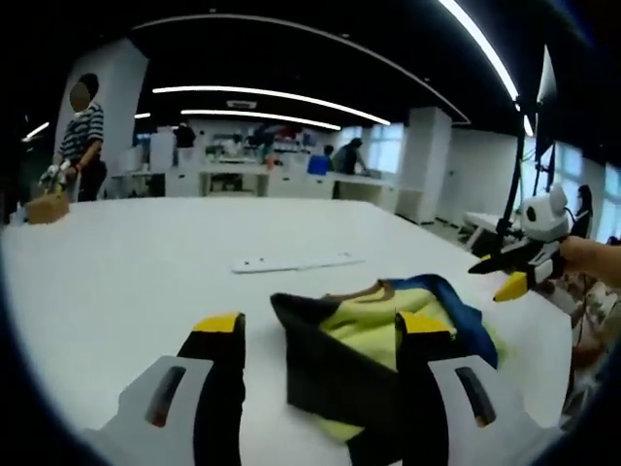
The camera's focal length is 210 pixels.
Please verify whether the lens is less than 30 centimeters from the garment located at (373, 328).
yes
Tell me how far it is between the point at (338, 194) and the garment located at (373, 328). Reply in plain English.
The real-world distance between the point at (338, 194) and the garment located at (373, 328) is approximately 351.7 centimeters.
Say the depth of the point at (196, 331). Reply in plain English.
Looking through the camera, the point at (196, 331) is about 7.9 centimeters away.
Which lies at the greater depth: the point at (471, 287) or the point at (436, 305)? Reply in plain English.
Between the point at (471, 287) and the point at (436, 305), the object deeper in the scene is the point at (471, 287).
